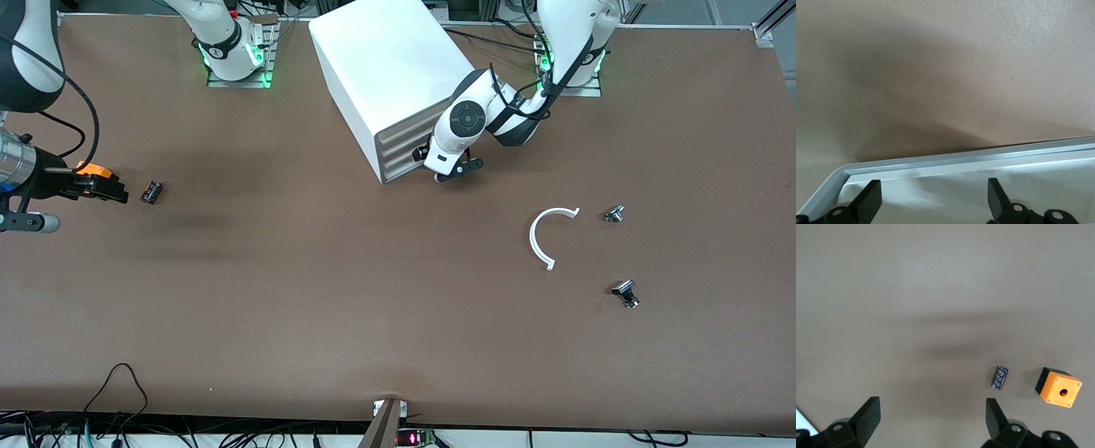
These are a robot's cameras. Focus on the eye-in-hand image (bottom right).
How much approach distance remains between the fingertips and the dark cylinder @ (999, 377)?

Approximately 325 millimeters.

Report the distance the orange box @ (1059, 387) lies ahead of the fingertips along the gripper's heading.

Approximately 289 millimeters.

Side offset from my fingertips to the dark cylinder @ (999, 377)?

161 millimeters right.

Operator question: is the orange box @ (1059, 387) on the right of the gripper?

Yes.

